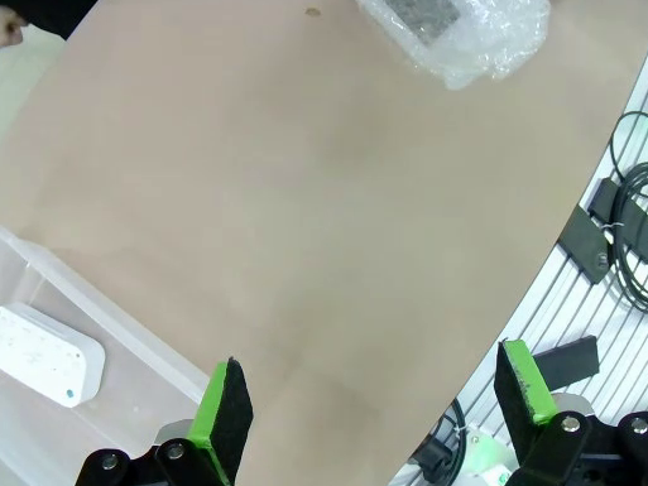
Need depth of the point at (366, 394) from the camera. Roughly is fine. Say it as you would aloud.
Four hundred fifty millimetres.
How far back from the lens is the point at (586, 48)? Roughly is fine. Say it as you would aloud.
Four hundred fifty-six millimetres.
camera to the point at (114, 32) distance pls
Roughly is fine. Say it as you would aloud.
Four hundred fifty-seven millimetres.
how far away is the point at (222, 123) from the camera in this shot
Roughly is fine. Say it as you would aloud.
Four hundred fifty-four millimetres.
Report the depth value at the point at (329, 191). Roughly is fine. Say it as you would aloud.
Four hundred fifty-three millimetres.
